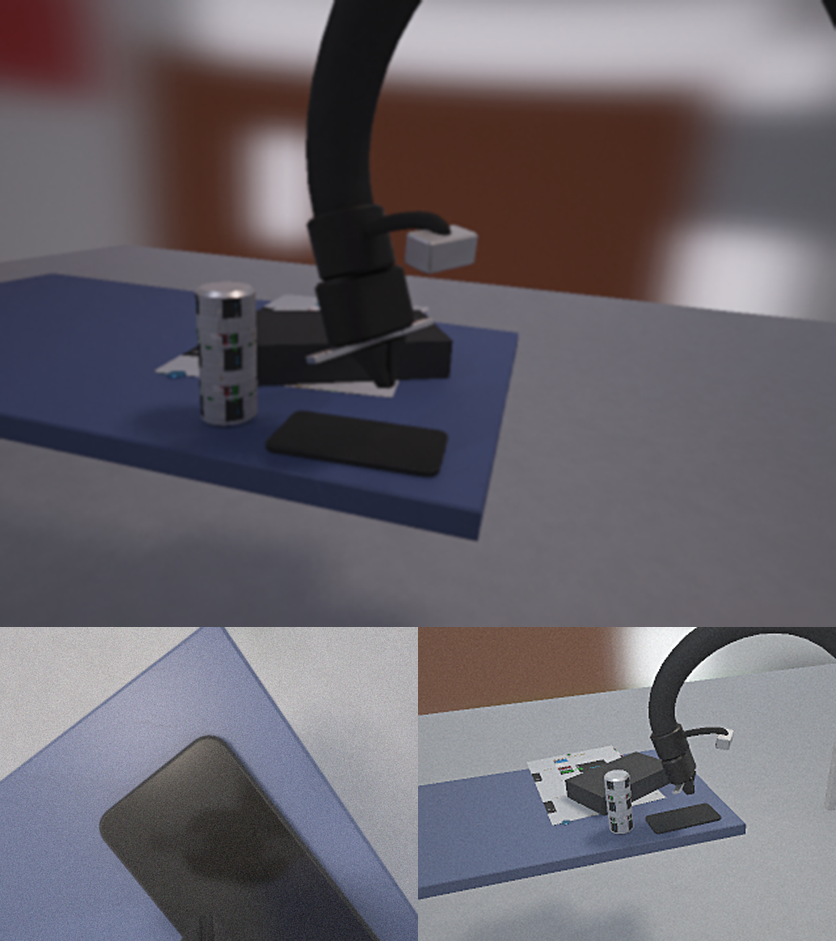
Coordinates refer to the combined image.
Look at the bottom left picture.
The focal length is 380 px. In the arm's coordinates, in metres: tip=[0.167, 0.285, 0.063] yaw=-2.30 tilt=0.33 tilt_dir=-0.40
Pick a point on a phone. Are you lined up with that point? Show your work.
Phone: at (225, 853)
Where the gripper would land: (218, 876)
Error right in the image ≈ 0.003 m
Error up in the image ≈ 0.011 m
Image right, in the arm's axes = (cos(yaw), sin(yaw)) = (cos(-2.30), sin(-2.30)) = (-0.666, -0.746)
Image up, in the arm's axes = (-sin(yaw), cos(yaw)) = (0.746, -0.666)
Move = error right · image right + error up · image up = 0.003 · (-0.666, -0.746) + 0.011 · (0.746, -0.666) = (0.006, -0.010) m
Target = tip + move = (0.167, 0.285) + (0.006, -0.010) = (0.173, 0.275) m
Length of the move = √(0.006² + (-0.010)²) = 0.012 m
Lined up (within 0.02 m)? 0.012 < 0.02, so yes
